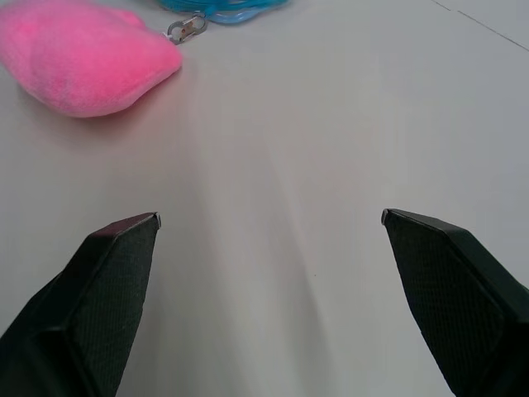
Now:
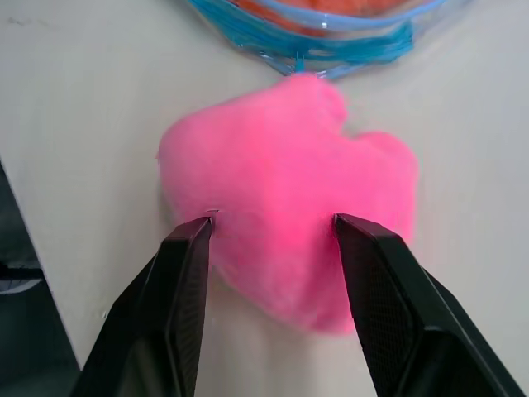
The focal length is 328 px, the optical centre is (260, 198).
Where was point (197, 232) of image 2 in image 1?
on the gripper
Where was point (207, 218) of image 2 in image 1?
on the gripper
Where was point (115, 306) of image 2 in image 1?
on the gripper
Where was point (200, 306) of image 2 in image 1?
on the gripper
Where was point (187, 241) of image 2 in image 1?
on the gripper
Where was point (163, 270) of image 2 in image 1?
on the gripper
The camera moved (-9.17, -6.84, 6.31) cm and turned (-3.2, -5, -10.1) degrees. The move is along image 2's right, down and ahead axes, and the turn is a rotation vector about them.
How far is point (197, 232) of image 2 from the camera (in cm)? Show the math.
Same point in image 1: it moves with the camera, so can't triangulate
Depth ≈ 8.1 cm
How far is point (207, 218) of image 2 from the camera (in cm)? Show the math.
Same point in image 1: it moves with the camera, so can't triangulate
Depth ≈ 8.7 cm
